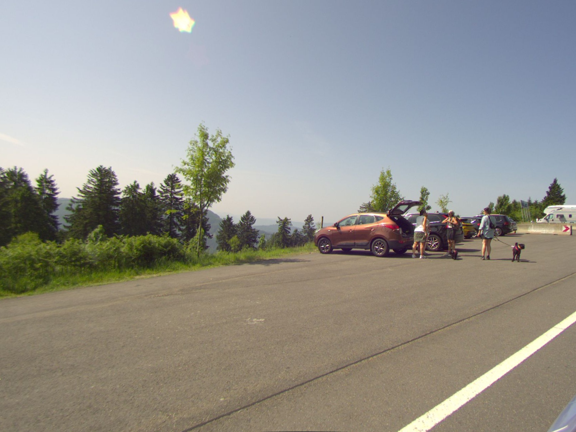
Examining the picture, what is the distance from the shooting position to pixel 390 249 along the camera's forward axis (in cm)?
1301

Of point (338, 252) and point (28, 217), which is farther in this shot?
point (28, 217)

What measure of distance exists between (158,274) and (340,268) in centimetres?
517

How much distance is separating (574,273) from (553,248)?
8.03 metres

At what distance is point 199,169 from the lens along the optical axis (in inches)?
492

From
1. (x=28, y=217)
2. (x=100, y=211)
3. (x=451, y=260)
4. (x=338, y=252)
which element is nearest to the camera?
(x=451, y=260)

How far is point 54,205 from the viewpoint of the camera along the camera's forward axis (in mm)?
76293

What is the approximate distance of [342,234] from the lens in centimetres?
1435

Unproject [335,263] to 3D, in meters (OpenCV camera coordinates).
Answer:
(1.51, 1.44, 11.19)

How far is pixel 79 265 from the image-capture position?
994 centimetres

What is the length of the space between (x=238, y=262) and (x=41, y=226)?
228 ft

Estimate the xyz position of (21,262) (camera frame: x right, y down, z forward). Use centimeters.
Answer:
(-654, 110, 914)

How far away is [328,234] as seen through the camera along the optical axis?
14.9 metres

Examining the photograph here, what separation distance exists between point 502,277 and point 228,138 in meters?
9.67

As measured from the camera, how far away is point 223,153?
1321cm

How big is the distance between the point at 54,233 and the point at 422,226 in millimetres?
83149

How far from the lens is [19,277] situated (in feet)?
28.8

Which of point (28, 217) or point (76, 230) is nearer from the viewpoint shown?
point (28, 217)

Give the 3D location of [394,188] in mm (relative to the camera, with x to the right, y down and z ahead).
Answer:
(7759, -1928, 25599)

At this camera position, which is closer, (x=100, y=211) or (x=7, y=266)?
(x=7, y=266)

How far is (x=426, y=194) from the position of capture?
31.9 metres

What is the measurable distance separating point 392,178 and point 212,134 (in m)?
16.4

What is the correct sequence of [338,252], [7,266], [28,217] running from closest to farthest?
[7,266] → [338,252] → [28,217]
